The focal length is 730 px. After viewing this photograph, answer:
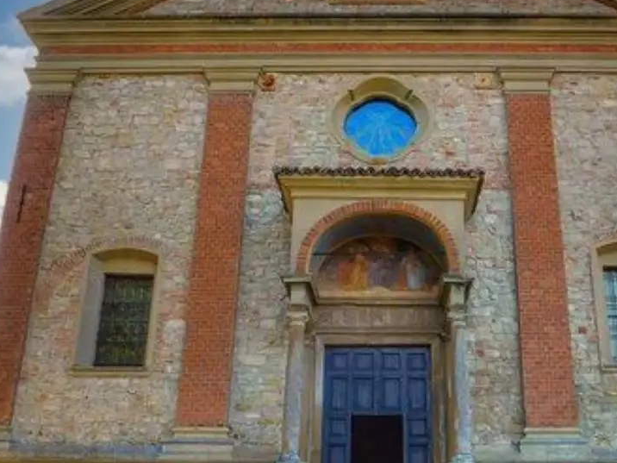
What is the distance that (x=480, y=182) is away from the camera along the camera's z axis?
12100 mm

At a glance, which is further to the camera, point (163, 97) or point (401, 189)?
point (163, 97)

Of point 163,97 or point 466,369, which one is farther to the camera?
point 163,97

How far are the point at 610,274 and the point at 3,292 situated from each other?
35.3ft

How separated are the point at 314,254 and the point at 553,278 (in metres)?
4.18

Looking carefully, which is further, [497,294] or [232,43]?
[232,43]

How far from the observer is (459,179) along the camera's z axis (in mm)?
11952

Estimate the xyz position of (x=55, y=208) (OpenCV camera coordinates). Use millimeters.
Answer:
(-4641, -422, 13864)

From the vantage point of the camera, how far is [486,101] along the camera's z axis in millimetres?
13900

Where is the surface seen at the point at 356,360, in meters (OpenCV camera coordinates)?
(0.83, 2.25, 12.56)

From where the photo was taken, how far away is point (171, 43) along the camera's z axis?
1491 centimetres

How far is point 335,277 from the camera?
1298 cm

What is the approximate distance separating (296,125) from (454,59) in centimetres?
339

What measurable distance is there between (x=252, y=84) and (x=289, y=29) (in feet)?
4.50

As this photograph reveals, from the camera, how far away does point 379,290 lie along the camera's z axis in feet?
42.0

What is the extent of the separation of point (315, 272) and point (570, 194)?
192 inches

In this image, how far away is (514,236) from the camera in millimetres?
12736

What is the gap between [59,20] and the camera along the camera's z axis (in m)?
15.1

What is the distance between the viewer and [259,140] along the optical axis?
13996 millimetres

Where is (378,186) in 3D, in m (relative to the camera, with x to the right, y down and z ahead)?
(1.18, -0.75, 12.14)

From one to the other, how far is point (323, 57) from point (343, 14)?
969mm
